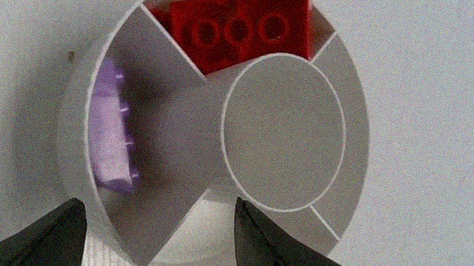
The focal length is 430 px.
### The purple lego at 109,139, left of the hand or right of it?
Left.

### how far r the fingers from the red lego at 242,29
3.9 inches.

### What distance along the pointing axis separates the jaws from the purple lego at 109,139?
1.8 inches.

